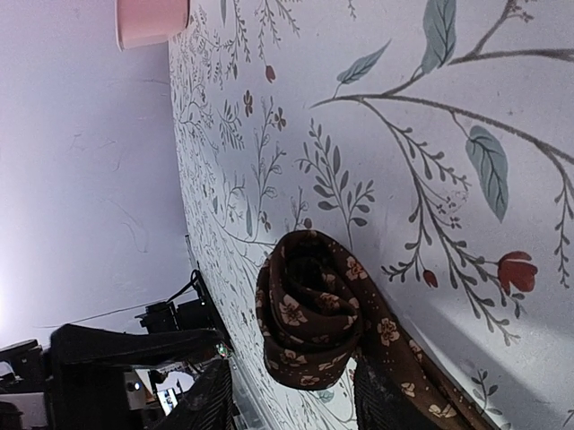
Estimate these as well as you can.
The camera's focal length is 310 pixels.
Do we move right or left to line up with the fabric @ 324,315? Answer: right
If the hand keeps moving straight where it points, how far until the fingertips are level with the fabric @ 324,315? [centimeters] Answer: 1.5 cm
